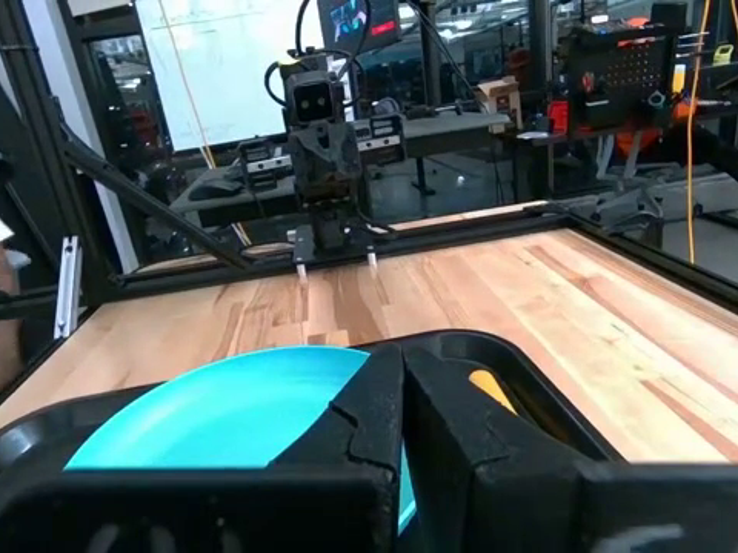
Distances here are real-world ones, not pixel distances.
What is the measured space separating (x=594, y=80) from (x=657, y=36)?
0.346 m

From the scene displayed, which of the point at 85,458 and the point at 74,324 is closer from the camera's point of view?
the point at 85,458

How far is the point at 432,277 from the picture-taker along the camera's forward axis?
67.4cm

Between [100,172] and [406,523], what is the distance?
63.0cm

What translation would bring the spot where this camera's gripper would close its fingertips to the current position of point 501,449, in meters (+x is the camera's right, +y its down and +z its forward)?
(0.009, 0.003, -0.047)

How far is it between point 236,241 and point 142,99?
10.129 feet

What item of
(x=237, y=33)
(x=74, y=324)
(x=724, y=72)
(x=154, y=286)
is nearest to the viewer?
(x=74, y=324)

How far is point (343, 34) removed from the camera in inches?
52.20

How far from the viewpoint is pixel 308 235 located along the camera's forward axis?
2.751 ft

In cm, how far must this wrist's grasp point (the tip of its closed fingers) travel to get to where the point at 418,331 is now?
43.0

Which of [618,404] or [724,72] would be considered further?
[724,72]

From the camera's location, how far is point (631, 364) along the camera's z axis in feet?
1.397

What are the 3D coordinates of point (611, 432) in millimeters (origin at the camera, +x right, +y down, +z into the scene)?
(171, 110, 354)

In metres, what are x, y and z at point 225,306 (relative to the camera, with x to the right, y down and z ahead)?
(-0.195, 0.041, 0.670)

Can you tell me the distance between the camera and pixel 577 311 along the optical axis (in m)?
0.530

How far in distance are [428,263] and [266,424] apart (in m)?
0.397

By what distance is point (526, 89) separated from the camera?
10.534 ft

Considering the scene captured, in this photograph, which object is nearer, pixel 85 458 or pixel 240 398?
pixel 85 458

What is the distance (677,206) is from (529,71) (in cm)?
138.7

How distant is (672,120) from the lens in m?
2.363

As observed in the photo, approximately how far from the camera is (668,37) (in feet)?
7.309

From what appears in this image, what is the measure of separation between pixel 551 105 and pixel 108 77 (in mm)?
2948

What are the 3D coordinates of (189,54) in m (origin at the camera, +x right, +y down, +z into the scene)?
(-1.130, -1.400, 3.099)

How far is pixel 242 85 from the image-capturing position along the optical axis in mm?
3193

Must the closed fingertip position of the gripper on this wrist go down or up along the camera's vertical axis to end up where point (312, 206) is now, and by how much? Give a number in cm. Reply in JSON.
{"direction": "up", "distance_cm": 12.3}

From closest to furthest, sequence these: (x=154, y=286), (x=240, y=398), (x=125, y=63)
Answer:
(x=240, y=398) → (x=154, y=286) → (x=125, y=63)

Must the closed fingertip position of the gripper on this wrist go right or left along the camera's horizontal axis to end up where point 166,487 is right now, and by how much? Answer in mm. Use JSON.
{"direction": "left", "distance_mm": 22}
